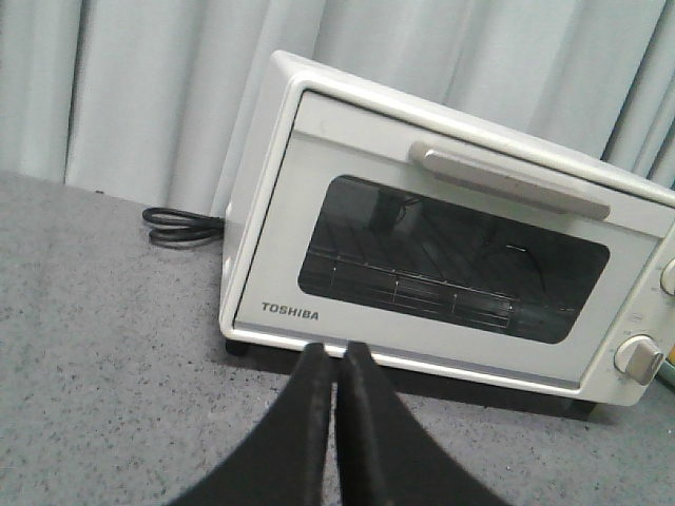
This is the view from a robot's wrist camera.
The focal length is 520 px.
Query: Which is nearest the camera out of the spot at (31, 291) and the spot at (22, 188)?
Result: spot at (31, 291)
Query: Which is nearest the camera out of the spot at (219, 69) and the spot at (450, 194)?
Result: spot at (450, 194)
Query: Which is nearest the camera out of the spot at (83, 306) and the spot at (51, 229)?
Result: spot at (83, 306)
